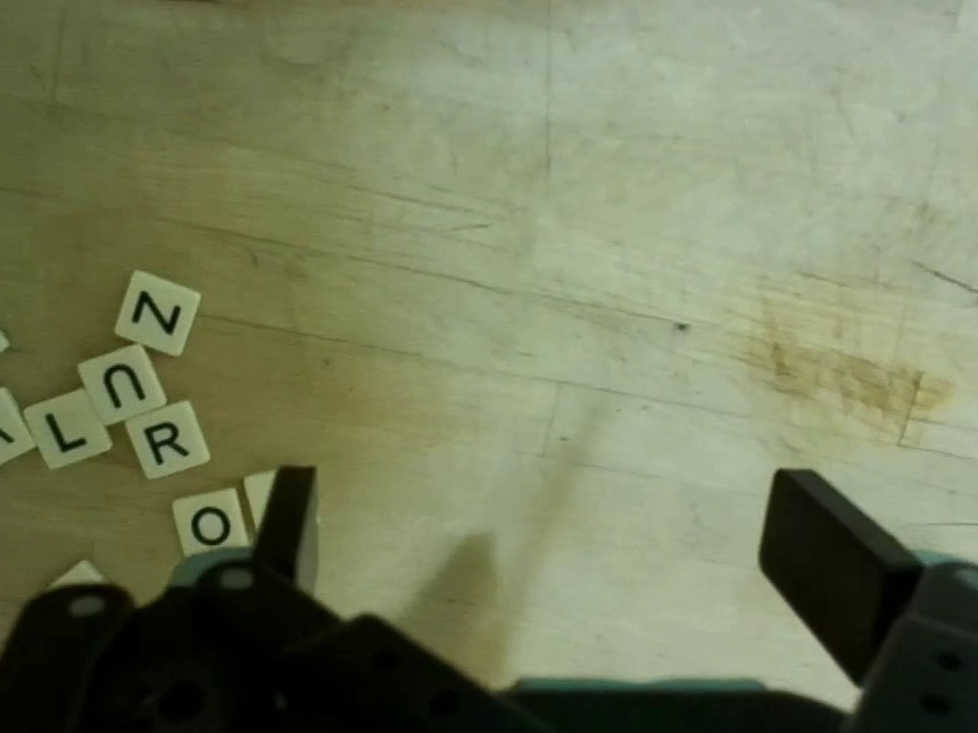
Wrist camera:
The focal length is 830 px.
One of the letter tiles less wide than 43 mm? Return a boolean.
True

